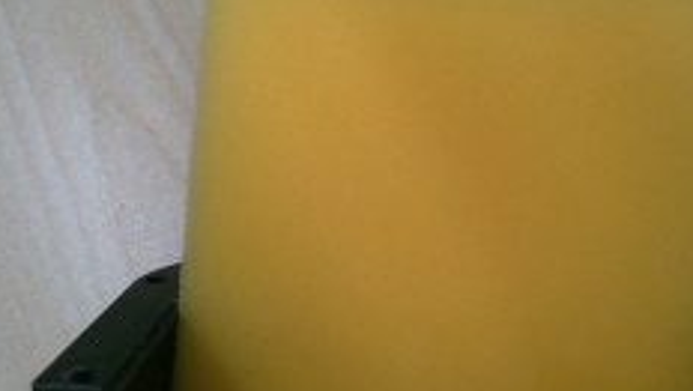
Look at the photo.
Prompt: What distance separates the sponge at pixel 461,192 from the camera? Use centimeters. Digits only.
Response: 7

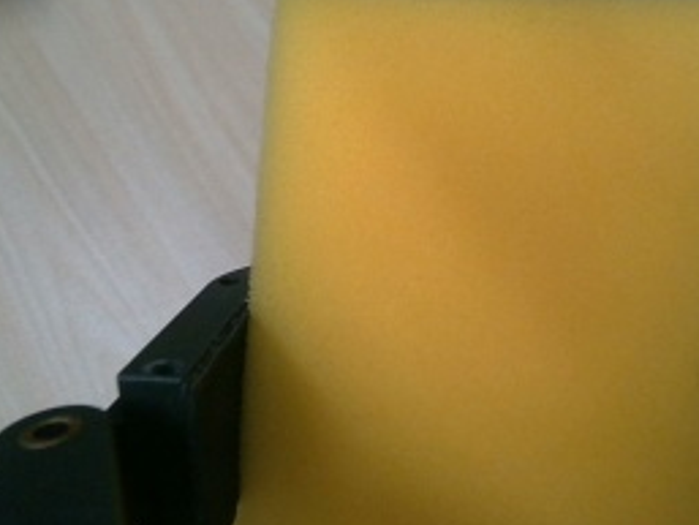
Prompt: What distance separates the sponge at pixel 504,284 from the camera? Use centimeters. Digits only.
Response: 7

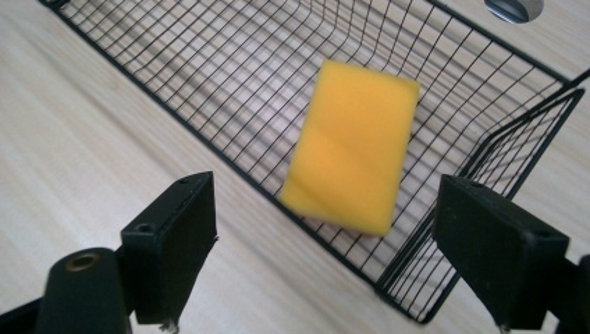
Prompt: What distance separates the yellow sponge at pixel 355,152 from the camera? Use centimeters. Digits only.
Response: 18

